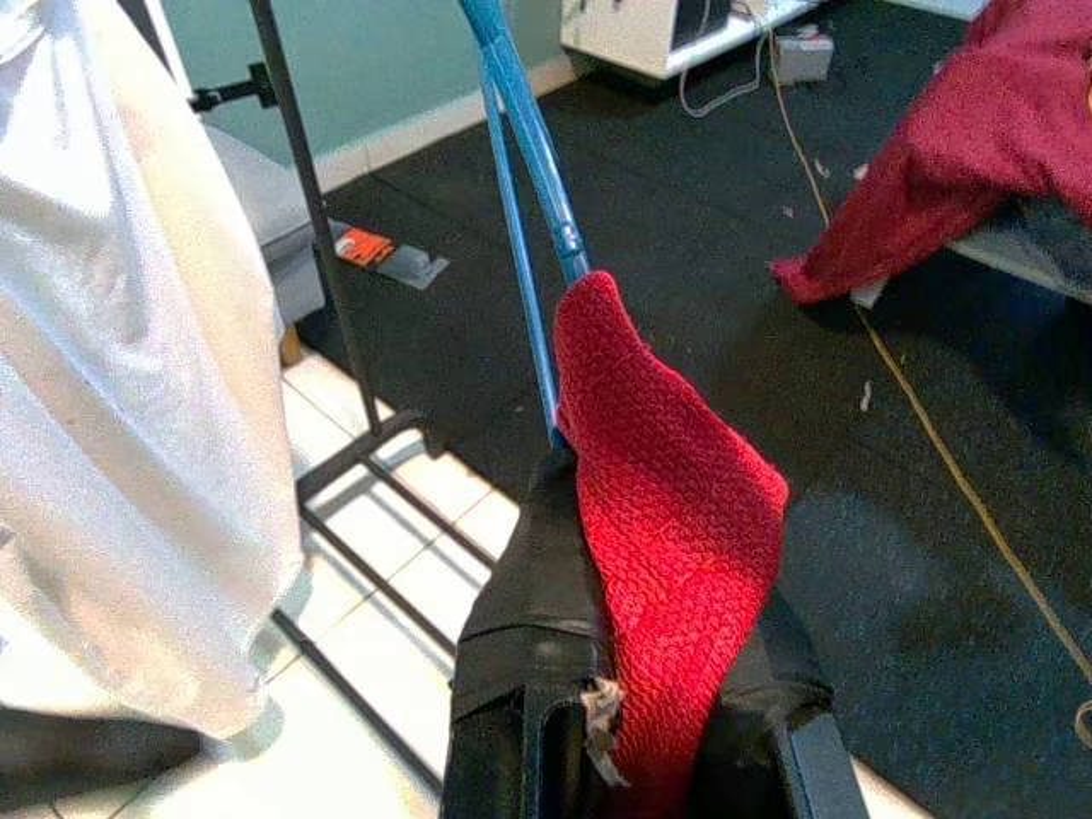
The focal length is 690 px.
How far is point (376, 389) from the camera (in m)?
1.140
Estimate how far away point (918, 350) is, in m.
1.212
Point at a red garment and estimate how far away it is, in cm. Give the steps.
Position in the image: (679, 502)
Edges: (591, 550), (780, 523)
Apparent size = sqrt((780 - 591)^2 + (550 - 523)^2) = 191 px
Physical size ≈ 1.9 cm
Depth = focal length * physical size / apparent size = 690 * 1.9 / 191 = 6.9 cm
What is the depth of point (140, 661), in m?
0.542
